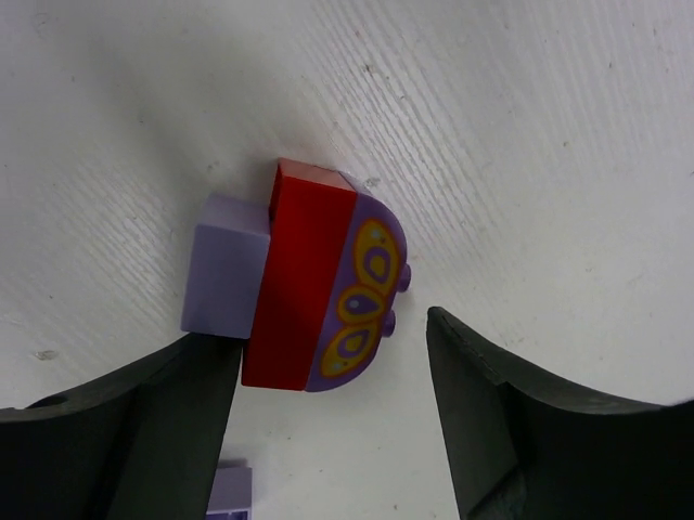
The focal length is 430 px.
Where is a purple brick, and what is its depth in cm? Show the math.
Location: (232, 230)
Opposite edges: (191, 261), (263, 272)
Size in pixels = sqrt((263 - 191)**2 + (272 - 261)**2) = 73 px
Physical size ~ 1.7 cm
Distance from the camera = focal length * physical size / size in pixels = 430 * 1.7 / 73 = 10.0 cm
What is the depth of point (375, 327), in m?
0.123
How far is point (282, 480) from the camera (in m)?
0.185
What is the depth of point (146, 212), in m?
0.132
